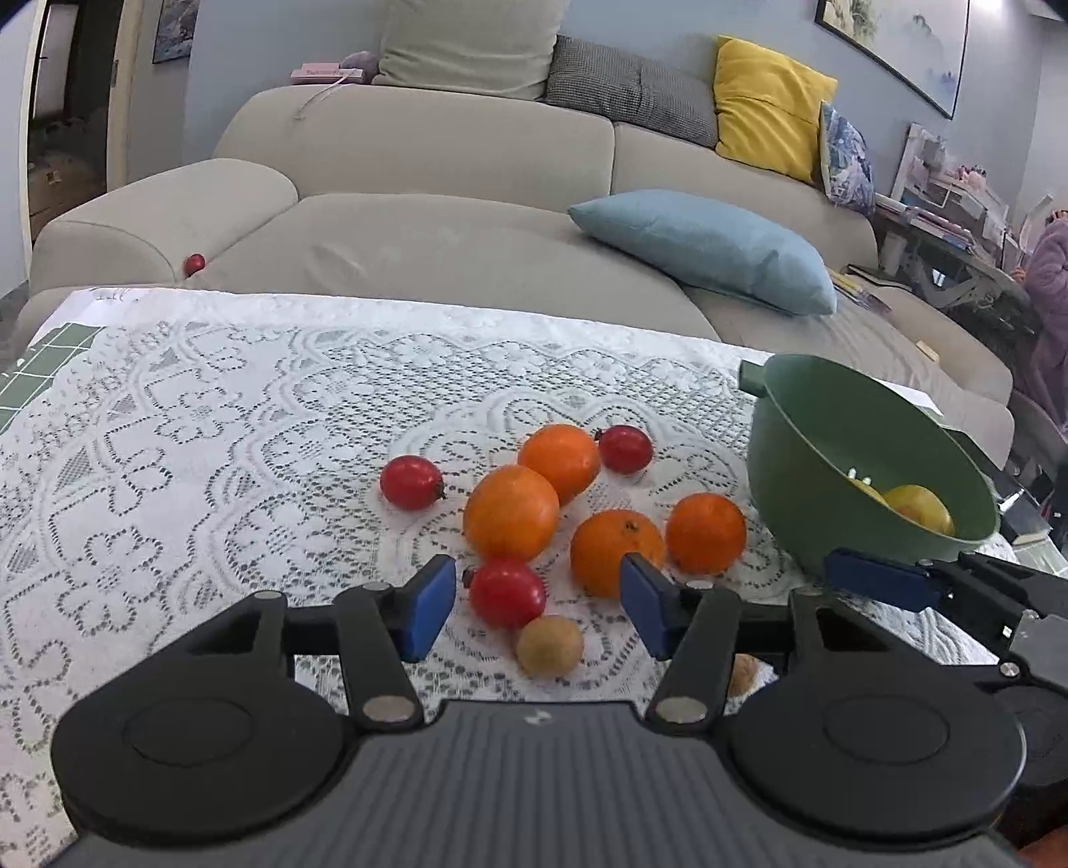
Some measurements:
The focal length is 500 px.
Which half of the picture would contain the part of the bowl @ (825, 420), right or left, after a flip that keeps the left and right edges where they are?
right
If both were moved onto an empty tray, which would take up more of its surface, the red tomato @ (409, 480) or the light blue cushion @ (713, 245)?
the light blue cushion
If a claw at its widest opening fit the light blue cushion @ (713, 245) with no room to spare, could it pick up the red tomato @ (409, 480)?
yes
